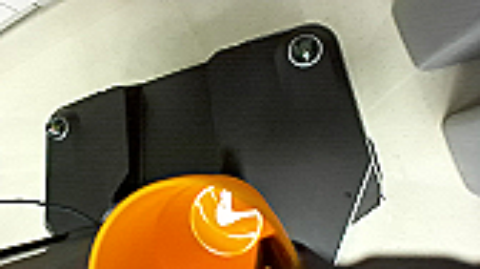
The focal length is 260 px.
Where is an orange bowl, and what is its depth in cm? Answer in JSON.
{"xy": [190, 224], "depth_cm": 17.9}
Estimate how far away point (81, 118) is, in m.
0.563
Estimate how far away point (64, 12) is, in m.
0.962
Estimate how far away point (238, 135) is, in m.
0.437
